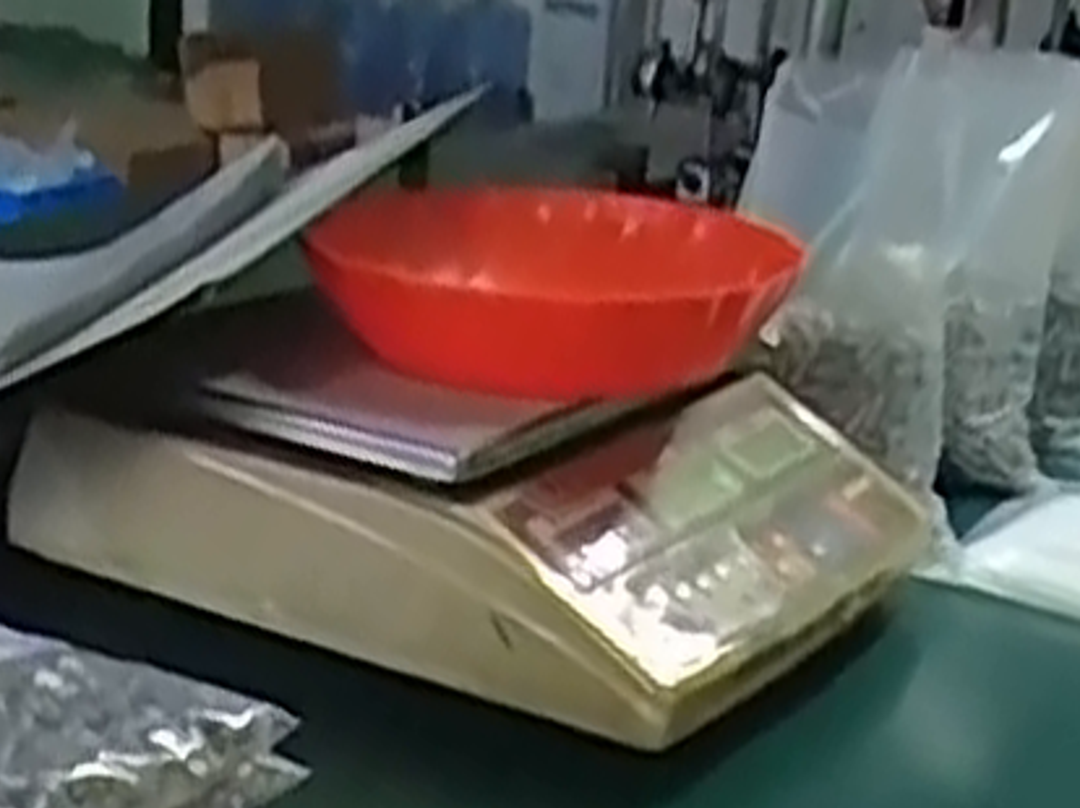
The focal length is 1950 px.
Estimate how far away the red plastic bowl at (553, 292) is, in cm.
85.2
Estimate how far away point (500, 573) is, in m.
0.81
